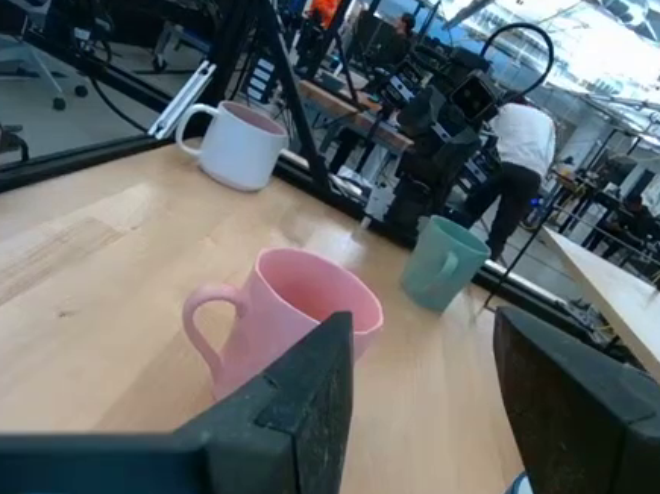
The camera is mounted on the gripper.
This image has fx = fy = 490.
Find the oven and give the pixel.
The camera can't see the oven from here.
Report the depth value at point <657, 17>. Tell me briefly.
Its depth is about 4.307m.
